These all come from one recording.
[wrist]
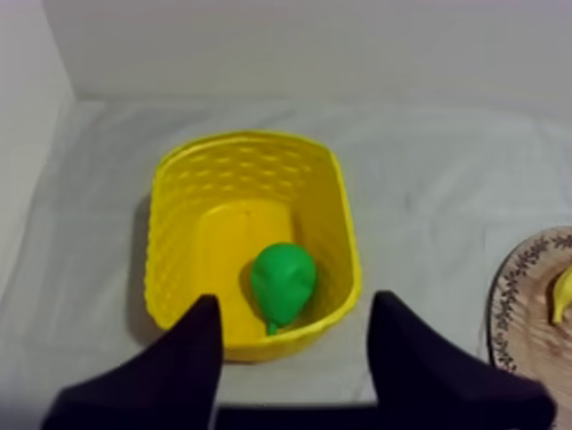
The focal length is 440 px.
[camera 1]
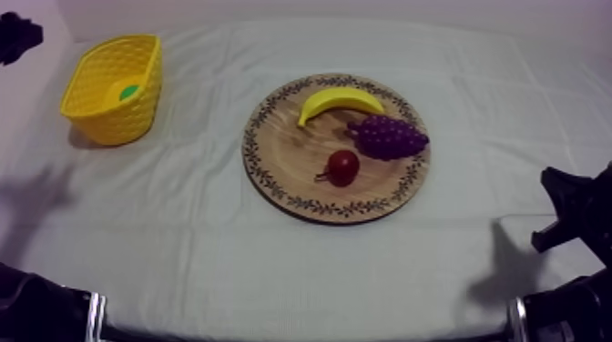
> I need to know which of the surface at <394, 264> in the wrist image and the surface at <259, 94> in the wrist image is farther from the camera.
the surface at <259, 94> in the wrist image
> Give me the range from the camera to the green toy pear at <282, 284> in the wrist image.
roughly 44.6 cm
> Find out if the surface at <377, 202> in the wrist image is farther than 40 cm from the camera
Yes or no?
yes
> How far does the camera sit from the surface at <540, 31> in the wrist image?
roughly 53.8 cm
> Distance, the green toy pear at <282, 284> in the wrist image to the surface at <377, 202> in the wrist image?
roughly 19.4 cm
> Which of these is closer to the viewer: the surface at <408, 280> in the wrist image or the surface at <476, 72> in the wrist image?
the surface at <408, 280> in the wrist image
